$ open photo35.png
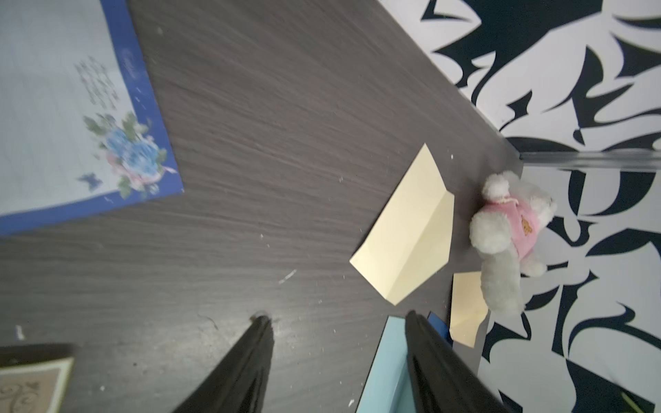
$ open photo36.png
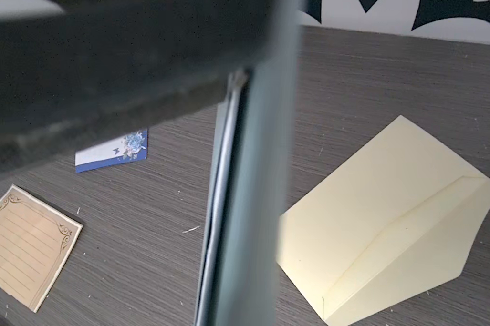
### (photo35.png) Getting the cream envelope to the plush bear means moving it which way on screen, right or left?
right

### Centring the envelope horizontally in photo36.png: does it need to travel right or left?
left

